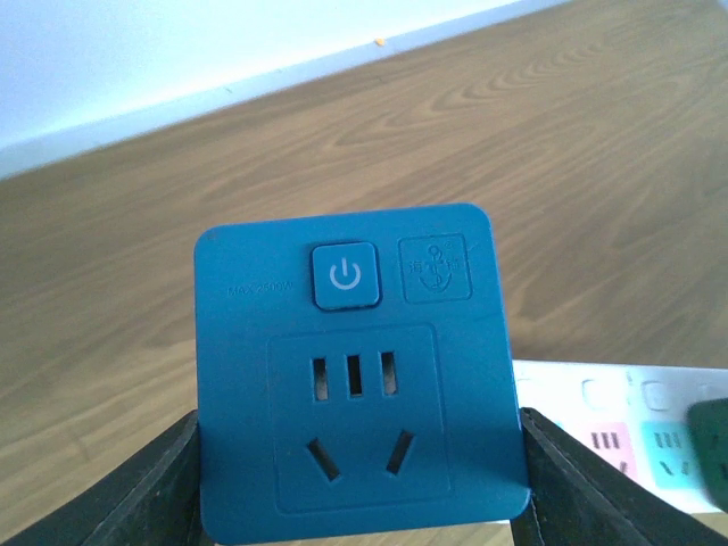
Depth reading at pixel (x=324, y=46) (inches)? Around 13.4 in.
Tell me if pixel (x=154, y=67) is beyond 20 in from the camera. No.
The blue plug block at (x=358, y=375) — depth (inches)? Around 3.3 in.
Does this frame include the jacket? No.
